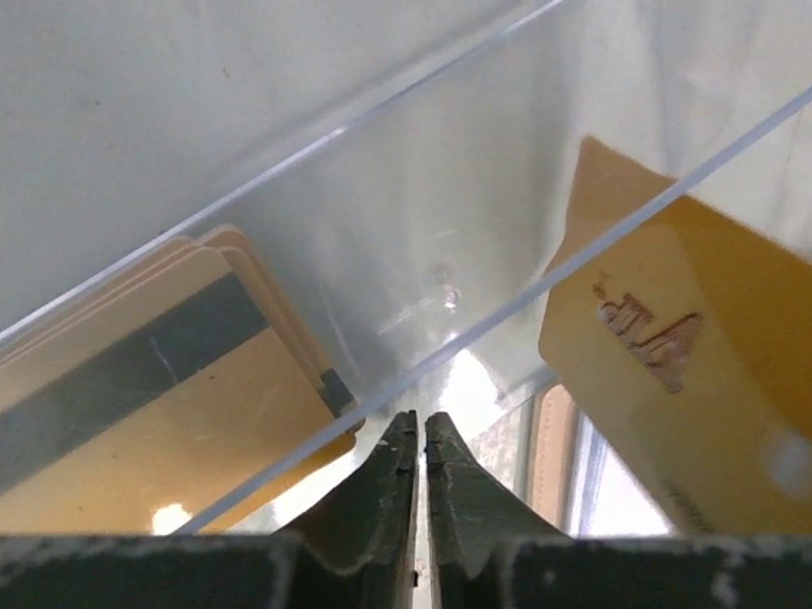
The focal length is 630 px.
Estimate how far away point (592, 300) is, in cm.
13.4
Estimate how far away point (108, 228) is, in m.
0.101
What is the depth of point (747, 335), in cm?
10.4
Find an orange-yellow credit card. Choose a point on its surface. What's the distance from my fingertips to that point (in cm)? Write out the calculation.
Where the fingertips would meet: pixel (419, 429), depth ≈ 14.9 cm
Orange-yellow credit card: pixel (744, 370), depth ≈ 10.4 cm
Ahead = object depth - fingertip depth = 10.4 - 14.9 = -4.5 cm
Right of the fingertips ≈ 5.5 cm
Down from the fingertips ≈ -1.5 cm
Distance = √(ahead² + right² + down²) = √((-4.5)² + 5.5² + (-1.5)²) = 7.3 cm
